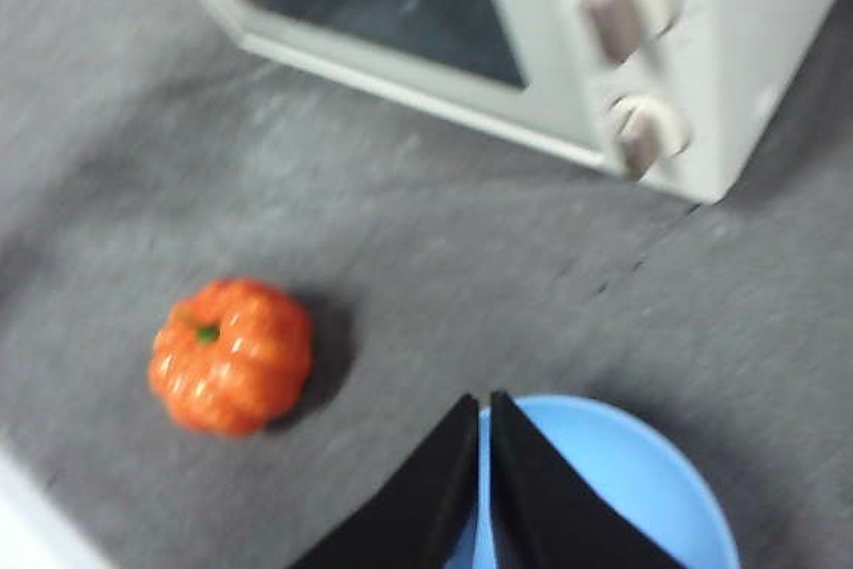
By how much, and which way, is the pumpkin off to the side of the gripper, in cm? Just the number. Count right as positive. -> -12.5
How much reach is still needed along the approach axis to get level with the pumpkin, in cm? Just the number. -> 19.5
